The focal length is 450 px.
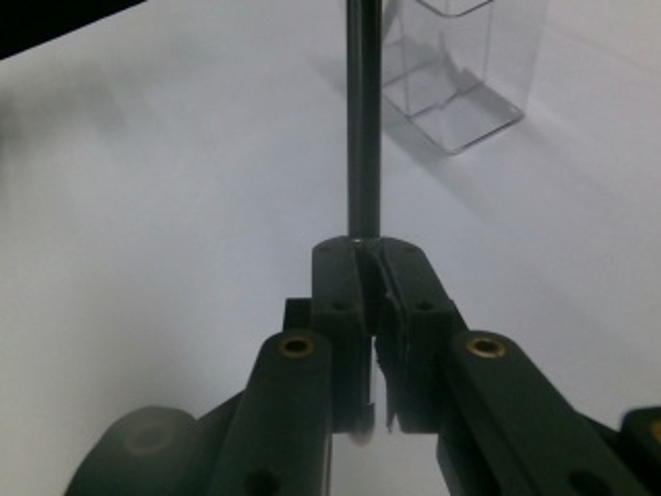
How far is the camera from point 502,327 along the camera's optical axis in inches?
7.93

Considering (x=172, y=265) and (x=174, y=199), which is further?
(x=174, y=199)

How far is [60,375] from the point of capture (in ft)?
0.76

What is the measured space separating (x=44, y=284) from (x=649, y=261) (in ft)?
1.08

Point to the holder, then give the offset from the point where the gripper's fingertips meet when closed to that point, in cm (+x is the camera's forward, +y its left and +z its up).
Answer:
(453,73), offset (11.3, -5.5, 9.4)

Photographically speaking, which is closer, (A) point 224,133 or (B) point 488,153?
(B) point 488,153

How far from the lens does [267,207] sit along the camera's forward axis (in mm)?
272

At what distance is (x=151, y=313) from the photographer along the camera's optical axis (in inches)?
9.61

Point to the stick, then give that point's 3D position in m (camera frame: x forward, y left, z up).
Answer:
(364, 112), at (0.076, -0.006, 0.023)

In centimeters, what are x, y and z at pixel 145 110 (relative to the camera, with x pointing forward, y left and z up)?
(36.0, 15.0, 11.2)

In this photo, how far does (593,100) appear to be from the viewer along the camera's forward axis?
0.27 metres

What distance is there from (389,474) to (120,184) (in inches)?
10.06

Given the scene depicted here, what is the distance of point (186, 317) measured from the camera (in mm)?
239

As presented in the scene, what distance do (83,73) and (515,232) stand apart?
410 mm

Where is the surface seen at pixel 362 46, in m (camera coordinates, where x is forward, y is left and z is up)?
(0.075, -0.005, 0.034)

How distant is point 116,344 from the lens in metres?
0.24

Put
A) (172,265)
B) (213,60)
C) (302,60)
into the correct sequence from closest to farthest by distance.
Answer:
(172,265) < (302,60) < (213,60)

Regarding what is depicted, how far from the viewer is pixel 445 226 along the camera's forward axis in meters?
0.24

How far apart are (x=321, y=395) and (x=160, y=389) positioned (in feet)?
0.60
